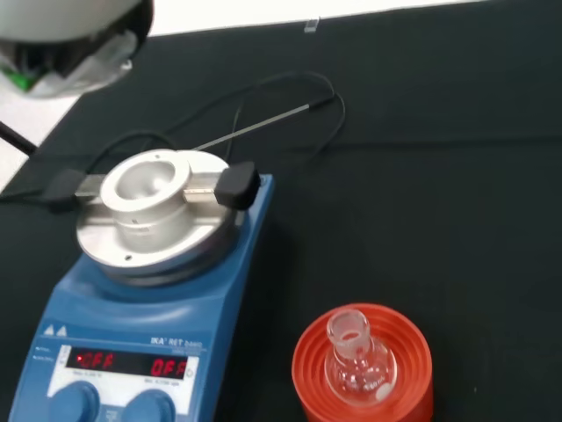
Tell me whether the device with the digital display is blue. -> Yes, it is blue.
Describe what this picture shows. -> A blue IKA hot plate with a metal heating block sits on a black surface near a small clear glass flask in a red-orange holder, with a cable and a thin metal probe behind.
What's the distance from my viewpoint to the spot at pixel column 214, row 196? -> Looks like 43.6 cm.
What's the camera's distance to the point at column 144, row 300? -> It's about 43.0 cm away.
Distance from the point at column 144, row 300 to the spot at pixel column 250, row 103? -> Best guess: 38.0 cm.
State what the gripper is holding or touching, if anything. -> Nothing that can be seen.
